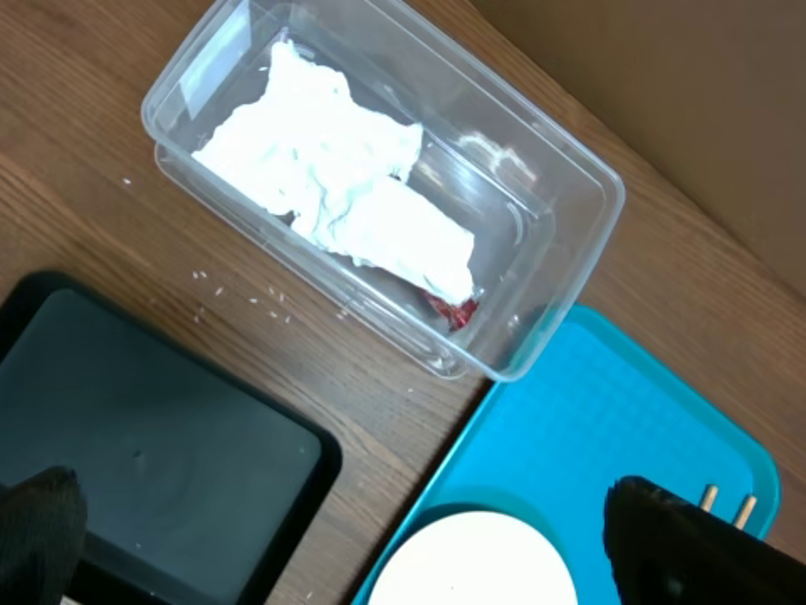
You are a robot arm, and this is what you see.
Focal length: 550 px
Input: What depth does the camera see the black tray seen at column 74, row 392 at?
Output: That's 41.5 cm.
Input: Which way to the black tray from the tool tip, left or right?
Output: Hmm, left.
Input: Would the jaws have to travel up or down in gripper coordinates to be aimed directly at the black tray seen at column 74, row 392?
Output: Go down.
